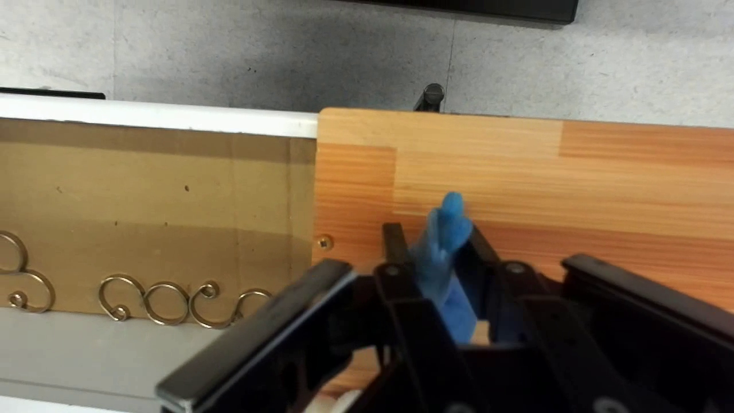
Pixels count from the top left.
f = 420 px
> Which one is less deep in the scene, the blue toy near column 445, row 234 or pixel column 297, row 100? Use a full sentence.
Between the blue toy near column 445, row 234 and pixel column 297, row 100, the one closer to the camera is the blue toy near column 445, row 234.
> Could you tell me how far apart pixel column 169, row 356 and the blue toy near column 445, row 234 really are? Measure in cm. Roughly is fine. Use a full sentence.
From pixel column 169, row 356 to the blue toy near column 445, row 234 it is 23 cm.
> Need depth of pixel column 199, row 46 from the camera. Measure in cm. Roughly is fine. Use a full sentence.
The distance between the lens and pixel column 199, row 46 is 80 cm.
